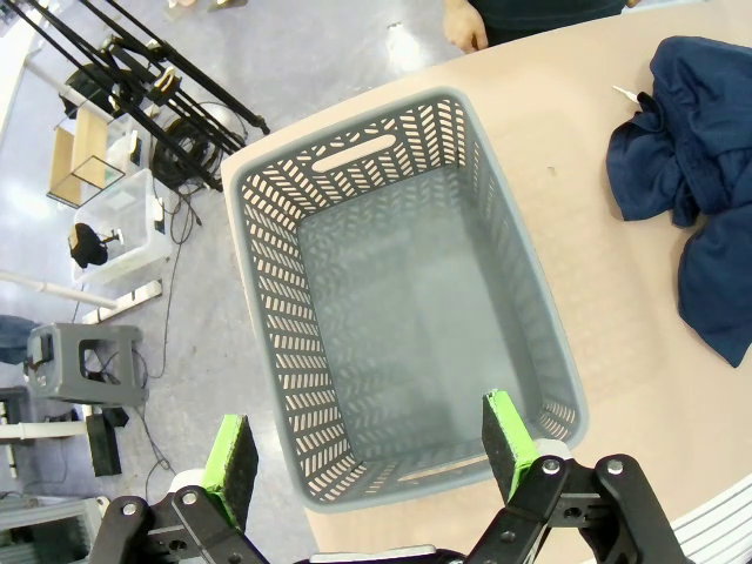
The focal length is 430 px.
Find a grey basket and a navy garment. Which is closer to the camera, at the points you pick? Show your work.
Grey basket: at (401, 300), depth ≈ 43.2 cm
Navy garment: at (679, 158), depth ≈ 34.8 cm
Comparison: 34.8 < 43.2
Answer: navy garment
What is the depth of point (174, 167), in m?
1.67
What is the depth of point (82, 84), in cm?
149.8
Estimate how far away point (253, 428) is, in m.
1.38
